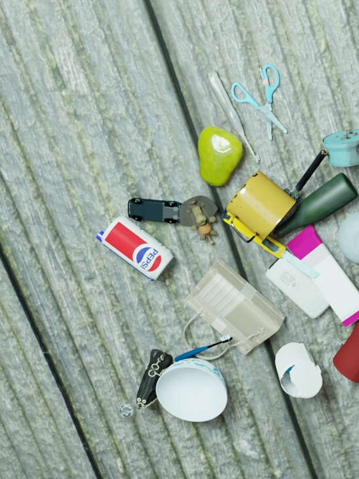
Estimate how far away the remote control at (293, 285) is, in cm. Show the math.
Opposite edges: (272, 264), (324, 311)
True size parallel to the image plane ≈ 13.7 cm
Size in pixels = √((324 - 272)² + (311 - 264)²) = 70 px
Focal length ≈ 610 px
Distance = focal length · true size / size in pixels = 610 · 13.7 / 70 = 119.4 cm
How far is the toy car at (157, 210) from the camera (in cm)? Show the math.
Opposite edges: (127, 208), (179, 213)
True size parallel to the image plane ≈ 10.1 cm
Size in pixels = √((179 - 127)² + (213 - 208)²) = 52 px
Distance = focal length · true size / size in pixels = 610 · 10.1 / 52 = 118.5 cm
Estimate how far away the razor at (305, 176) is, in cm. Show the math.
Opposite edges: (327, 152), (288, 194)
True size parallel to the image plane ≈ 10.5 cm
Size in pixels = √((327 - 288)² + (194 - 152)²) = 57 px
Distance = focal length · true size / size in pixels = 610 · 10.5 / 57 = 112.4 cm
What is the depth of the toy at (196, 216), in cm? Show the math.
Opposite edges: (201, 195), (201, 240)
True size parallel to the image plane ≈ 8.6 cm
Size in pixels = 240 - 195 = 45 px
Distance = focal length · true size / size in pixels = 610 · 8.6 / 45 = 116.6 cm
